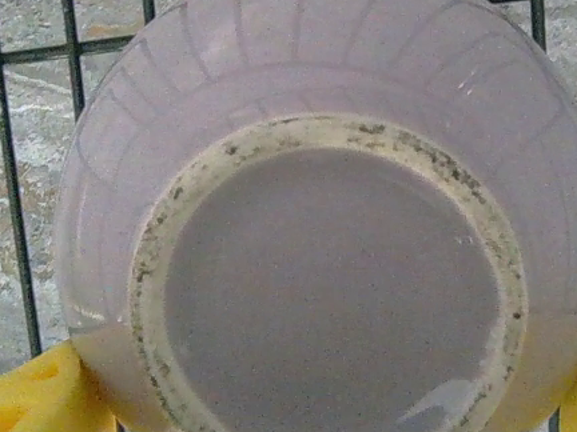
Looking at this photo, what's the depth of the bowl located at column 333, row 219? [cm] No need to be exact. Write numbers in words.

Seven centimetres

Distance between the bowl located at column 333, row 219 and the surface at column 214, row 376 please
[cm] No need to be exact. Write numbers in words.

Three centimetres

Along the viewing direction, how far away is the surface at column 241, row 187? [cm] No need to be exact. Write numbers in words.

Seven centimetres

What's the distance between the surface at column 510, row 79 and the surface at column 241, row 187? [cm] No need to be exact. Write numbers in words.

Four centimetres

